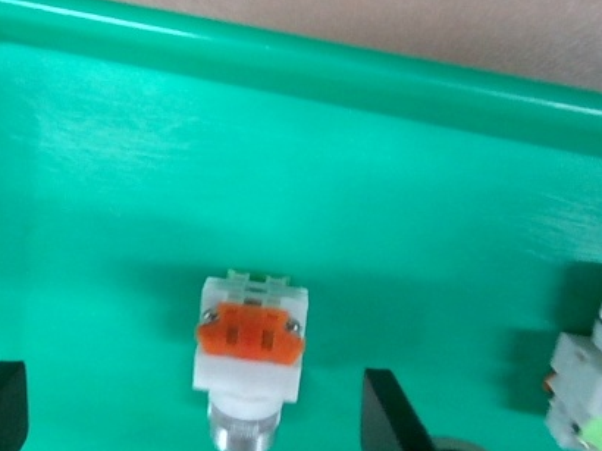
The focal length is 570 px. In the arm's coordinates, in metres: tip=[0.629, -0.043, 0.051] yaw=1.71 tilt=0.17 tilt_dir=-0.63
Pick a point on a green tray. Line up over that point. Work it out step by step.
Green tray: at (94, 156)
Where the gripper would land: (210, 350)
Offset right in the image: about -0.046 m
Offset up in the image: about 0.062 m
Image right, in the arm's axes = (cos(yaw), sin(yaw)) = (cos(1.71), sin(1.71)) = (-0.139, 0.990)
Image up, in the arm's axes = (-sin(yaw), cos(yaw)) = (-0.990, -0.139)
Move = offset right * image right + offset up * image up = -0.046 * (-0.139, 0.990) + 0.062 * (-0.990, -0.139) = (-0.055, -0.054) m
Goal = tip + move = (0.629, -0.043) + (-0.055, -0.054) = (0.574, -0.097) m
Distance to move = sqrt((-0.055)^2 + (-0.054)^2) = 0.077 m
Lined up before the move (within 0.02 m)? 0.077 >= 0.02, so no
